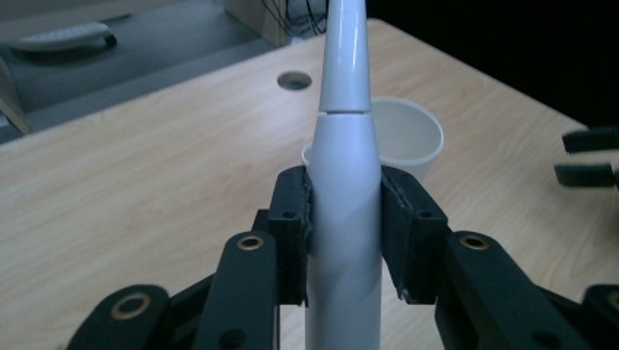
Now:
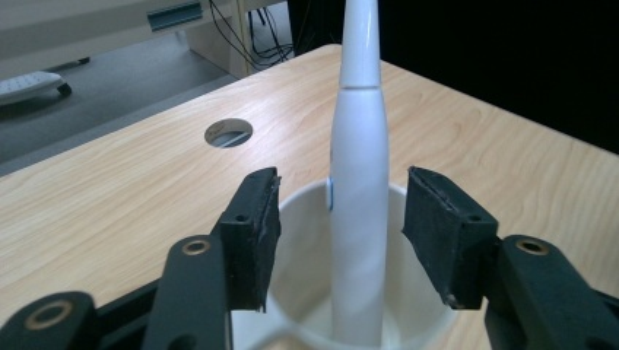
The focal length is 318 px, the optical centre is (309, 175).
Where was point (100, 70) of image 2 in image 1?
[141, 24]
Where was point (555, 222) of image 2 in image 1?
[517, 157]
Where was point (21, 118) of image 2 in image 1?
[73, 64]
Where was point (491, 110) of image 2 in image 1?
[491, 81]
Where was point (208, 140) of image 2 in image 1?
[280, 85]
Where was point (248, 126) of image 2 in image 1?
[308, 77]
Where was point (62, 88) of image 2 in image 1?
[108, 39]
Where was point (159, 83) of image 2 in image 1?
[197, 41]
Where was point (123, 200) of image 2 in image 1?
[227, 118]
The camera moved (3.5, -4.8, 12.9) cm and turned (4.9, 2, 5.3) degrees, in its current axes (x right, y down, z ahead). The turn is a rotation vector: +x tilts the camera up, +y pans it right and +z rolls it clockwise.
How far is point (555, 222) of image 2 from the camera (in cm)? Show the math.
Same point in image 1: (517, 157)
Lens distortion: small
With the camera's turn undone = (517, 157) rotated by (-4.9, -2, -5.3) degrees = (500, 166)
Disparity in y = 166 − 222 = -56 px
Pixels from centre = 166 − 175 = -9 px
Depth = (focal length × move down − pixels from centre × move ahead) ÷ disparity = (318 × (-4.8) − (-9) × 12.9) ÷ (-56) = (-1526.4 − (-116.1)) ÷ (-56) = -1410.3 ÷ (-56) = 25.2 cm
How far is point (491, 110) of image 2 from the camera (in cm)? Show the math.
Same point in image 1: (491, 81)
Lens distortion: small
With the camera's turn undone = (491, 81) rotated by (-4.9, -2, -5.3) degrees = (465, 96)
Disparity in x = 465 − 491 = -26 px
Pixels from centre = 465 − 309 = 156 px
Depth = (focal length × move right − pixels from centre × move ahead) ÷ disparity = (318 × 3.5 − 156 × 12.9) ÷ (-26) = (1113 − 2012.4) ÷ (-26) = -899.4 ÷ (-26) = 34.6 cm
